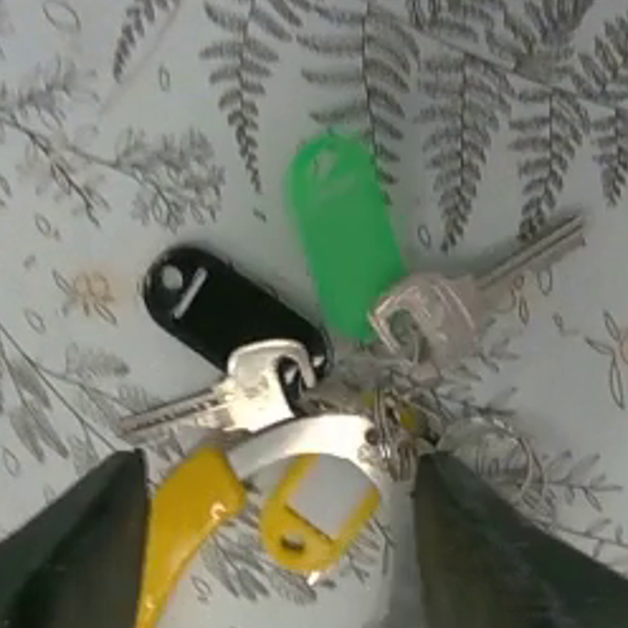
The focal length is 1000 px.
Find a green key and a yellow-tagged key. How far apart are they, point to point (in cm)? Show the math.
Green key: pixel (338, 203), depth ≈ 22.8 cm
Yellow-tagged key: pixel (292, 538), depth ≈ 24.3 cm
Difference across the image ≈ 8.0 cm
Depth difference = 24.3 − 22.8 = 1.5 cm
Straight-line distance = √(difference across the image² + depth difference²) = √(8.0² + 1.5²) = 8.1 cm
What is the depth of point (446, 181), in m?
0.228
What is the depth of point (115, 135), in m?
0.238
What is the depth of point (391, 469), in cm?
23.7
